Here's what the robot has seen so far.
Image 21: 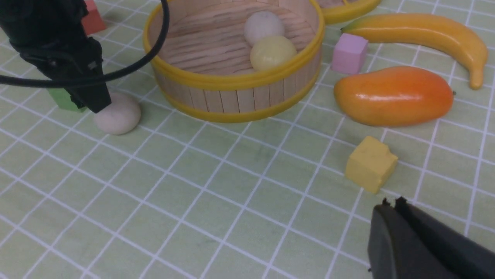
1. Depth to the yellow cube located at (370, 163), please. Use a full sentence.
From the viewpoint of this photo, the yellow cube located at (370, 163) is 330 millimeters away.
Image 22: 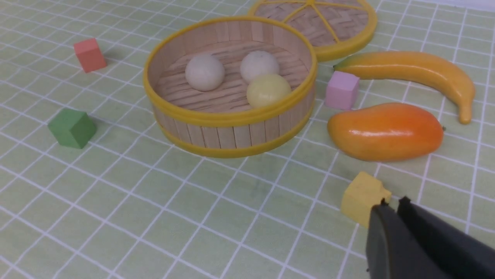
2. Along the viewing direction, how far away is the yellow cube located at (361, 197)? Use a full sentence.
Seen from the camera, the yellow cube located at (361, 197) lies at a depth of 337 millimeters.
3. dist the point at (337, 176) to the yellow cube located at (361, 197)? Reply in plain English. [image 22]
Straight-line distance, the point at (337, 176) to the yellow cube located at (361, 197): 64 millimeters.
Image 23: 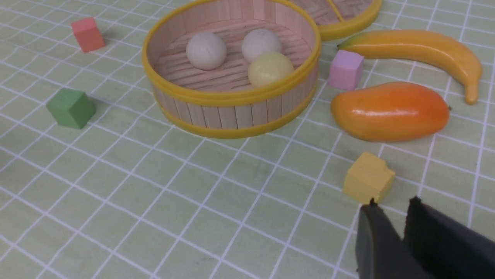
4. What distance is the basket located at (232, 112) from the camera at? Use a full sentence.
The basket located at (232, 112) sits 389 millimeters from the camera.
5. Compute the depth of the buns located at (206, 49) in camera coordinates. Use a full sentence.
Looking through the camera, the buns located at (206, 49) are about 450 millimeters away.
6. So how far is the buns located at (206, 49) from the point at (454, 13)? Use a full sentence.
Going straight from the buns located at (206, 49) to the point at (454, 13) covers 407 millimeters.
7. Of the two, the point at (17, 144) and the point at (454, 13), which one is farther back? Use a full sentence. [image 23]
When the point at (17, 144) and the point at (454, 13) are compared by camera distance, the farther is the point at (454, 13).
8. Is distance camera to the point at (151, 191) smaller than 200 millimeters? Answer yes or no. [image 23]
No.
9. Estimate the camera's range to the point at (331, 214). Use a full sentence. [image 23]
The estimated depth of the point at (331, 214) from the camera is 348 millimeters.
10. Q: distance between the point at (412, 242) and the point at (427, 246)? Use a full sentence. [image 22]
The actual distance between the point at (412, 242) and the point at (427, 246) is close to 3 millimeters.
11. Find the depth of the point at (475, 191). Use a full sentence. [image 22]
The distance between the lens and the point at (475, 191) is 372 millimeters.
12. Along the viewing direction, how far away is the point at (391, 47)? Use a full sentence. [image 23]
From the lens, the point at (391, 47) is about 479 millimeters away.
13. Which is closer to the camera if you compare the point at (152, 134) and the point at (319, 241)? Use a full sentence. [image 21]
Between the point at (152, 134) and the point at (319, 241), the one that comes first in depth is the point at (319, 241).
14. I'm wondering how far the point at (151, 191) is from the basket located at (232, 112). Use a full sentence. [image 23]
Measured point to point, the basket located at (232, 112) and the point at (151, 191) are 123 millimeters apart.
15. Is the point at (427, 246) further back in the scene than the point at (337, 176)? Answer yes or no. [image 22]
No.
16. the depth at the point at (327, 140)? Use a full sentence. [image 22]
The camera sees the point at (327, 140) at a depth of 437 millimeters.
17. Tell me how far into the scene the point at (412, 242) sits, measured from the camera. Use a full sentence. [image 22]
The distance from the camera to the point at (412, 242) comes out to 88 millimeters.
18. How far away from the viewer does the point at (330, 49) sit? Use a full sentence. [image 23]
From the lens, the point at (330, 49) is about 524 millimeters away.
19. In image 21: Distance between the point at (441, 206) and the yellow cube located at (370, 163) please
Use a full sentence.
The segment joining the point at (441, 206) and the yellow cube located at (370, 163) has a length of 79 millimeters.
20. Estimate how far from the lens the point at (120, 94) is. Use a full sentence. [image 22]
The camera is separated from the point at (120, 94) by 529 millimeters.
